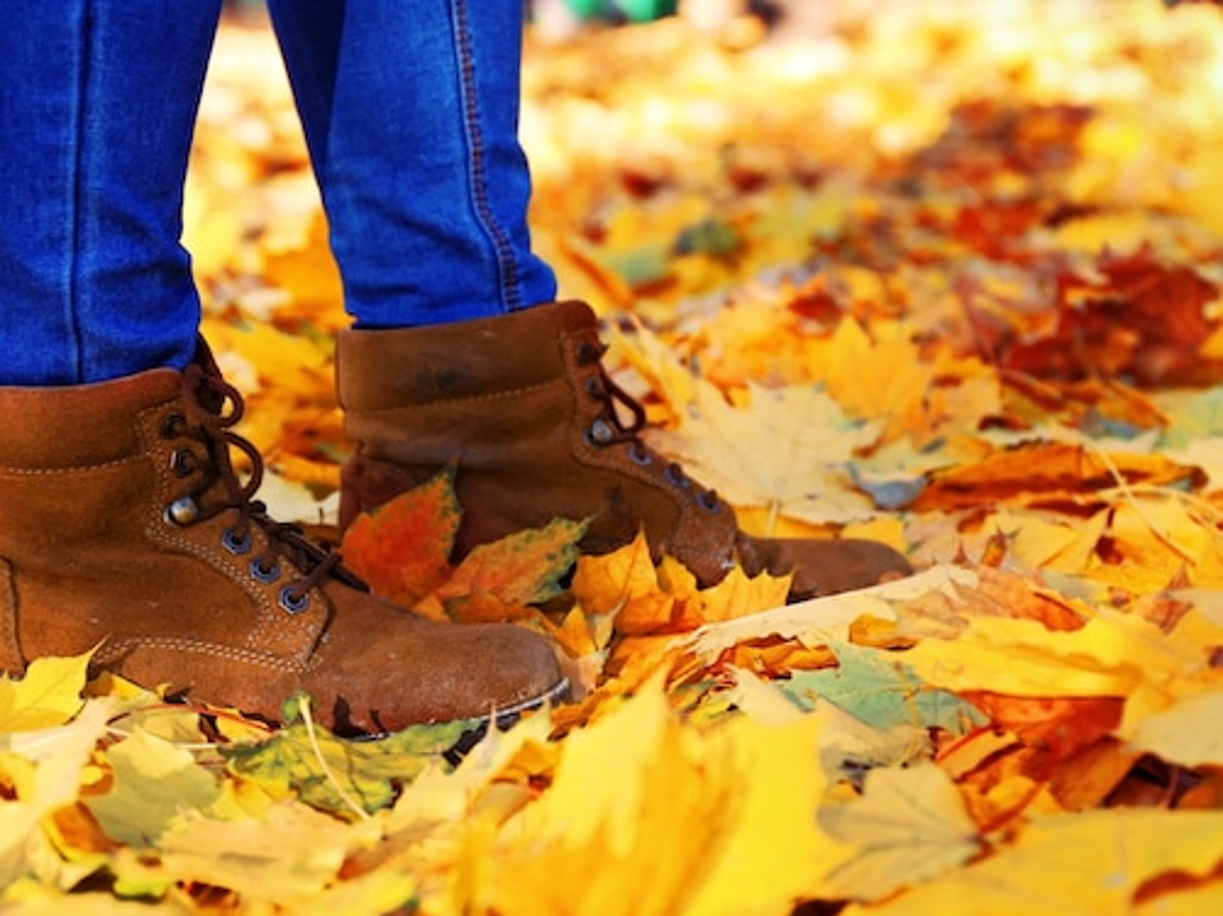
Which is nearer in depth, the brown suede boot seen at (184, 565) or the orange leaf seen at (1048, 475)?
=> the brown suede boot
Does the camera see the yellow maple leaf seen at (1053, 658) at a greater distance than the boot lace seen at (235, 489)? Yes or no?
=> no
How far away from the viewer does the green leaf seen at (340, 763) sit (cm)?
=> 99.6 cm
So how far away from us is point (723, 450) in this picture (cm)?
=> 138.1 cm
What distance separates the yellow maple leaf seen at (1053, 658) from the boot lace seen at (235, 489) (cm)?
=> 37.2 cm
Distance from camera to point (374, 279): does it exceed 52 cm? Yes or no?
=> yes
